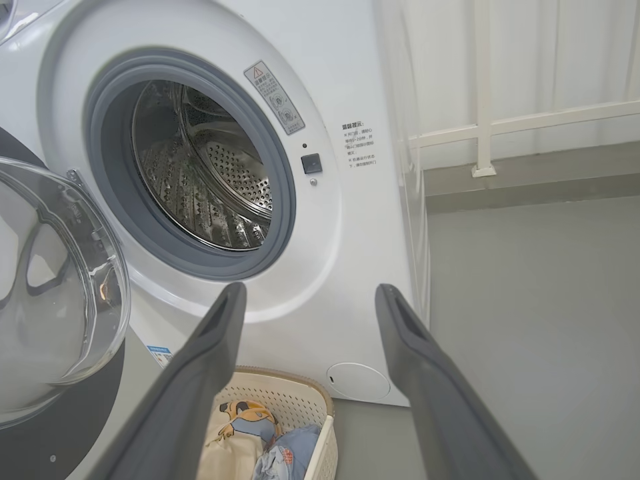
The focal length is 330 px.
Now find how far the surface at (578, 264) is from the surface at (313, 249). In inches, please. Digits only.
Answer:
28.2
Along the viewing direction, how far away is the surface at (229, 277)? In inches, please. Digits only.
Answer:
20.9
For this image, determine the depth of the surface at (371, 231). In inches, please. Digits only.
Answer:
15.8
